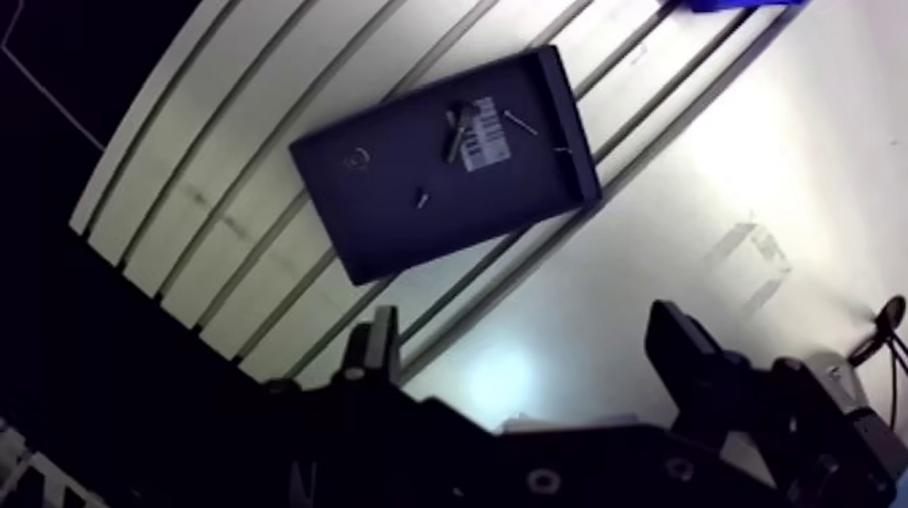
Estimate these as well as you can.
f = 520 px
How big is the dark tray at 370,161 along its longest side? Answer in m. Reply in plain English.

Measured end to end, the dark tray at 370,161 is approximately 0.208m.

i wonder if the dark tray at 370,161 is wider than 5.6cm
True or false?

true

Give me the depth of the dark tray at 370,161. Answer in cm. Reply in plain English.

The dark tray at 370,161 has a depth from the camera of 39.8cm.

